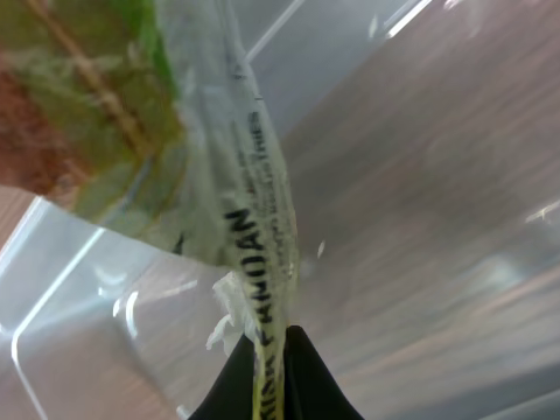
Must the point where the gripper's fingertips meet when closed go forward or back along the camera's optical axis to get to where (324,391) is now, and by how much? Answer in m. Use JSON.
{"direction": "back", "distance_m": 0.034}

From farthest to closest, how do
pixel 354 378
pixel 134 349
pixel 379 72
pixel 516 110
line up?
pixel 134 349, pixel 354 378, pixel 379 72, pixel 516 110

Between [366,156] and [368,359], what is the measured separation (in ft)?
0.322

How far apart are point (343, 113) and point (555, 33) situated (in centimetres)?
8.2

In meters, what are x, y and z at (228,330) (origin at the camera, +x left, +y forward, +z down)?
(0.031, 0.222, 0.071)

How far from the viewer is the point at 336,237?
18.4 cm

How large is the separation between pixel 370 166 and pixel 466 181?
0.040 meters

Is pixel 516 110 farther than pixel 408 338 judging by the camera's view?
No

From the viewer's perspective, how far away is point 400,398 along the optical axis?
7.10 inches

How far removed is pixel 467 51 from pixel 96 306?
0.274 metres

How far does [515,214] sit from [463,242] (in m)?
0.022

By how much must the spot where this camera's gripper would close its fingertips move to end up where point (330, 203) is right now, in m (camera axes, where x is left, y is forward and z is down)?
(-0.027, 0.088, -0.037)

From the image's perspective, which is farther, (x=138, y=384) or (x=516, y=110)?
(x=138, y=384)

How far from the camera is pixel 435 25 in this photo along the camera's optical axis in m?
0.154

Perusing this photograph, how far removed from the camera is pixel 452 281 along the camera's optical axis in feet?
0.535

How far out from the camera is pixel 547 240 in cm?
14.6

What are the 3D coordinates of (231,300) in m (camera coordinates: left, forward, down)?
(0.028, 0.218, 0.052)

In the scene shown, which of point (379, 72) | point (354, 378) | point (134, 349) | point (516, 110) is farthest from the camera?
point (134, 349)

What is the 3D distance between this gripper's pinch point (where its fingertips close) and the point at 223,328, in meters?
0.137

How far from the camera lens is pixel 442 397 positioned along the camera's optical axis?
0.562ft

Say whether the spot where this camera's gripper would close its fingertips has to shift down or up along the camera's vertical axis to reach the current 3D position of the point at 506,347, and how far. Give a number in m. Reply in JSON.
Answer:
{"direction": "down", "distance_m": 0.023}

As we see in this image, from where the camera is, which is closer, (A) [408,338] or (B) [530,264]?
(B) [530,264]

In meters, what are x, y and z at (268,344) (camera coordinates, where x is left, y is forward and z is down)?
(0.002, 0.074, 0.026)

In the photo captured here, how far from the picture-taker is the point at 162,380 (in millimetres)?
254

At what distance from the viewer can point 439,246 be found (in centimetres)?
16.4

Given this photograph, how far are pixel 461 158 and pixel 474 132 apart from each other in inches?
0.43

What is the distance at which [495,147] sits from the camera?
149 millimetres
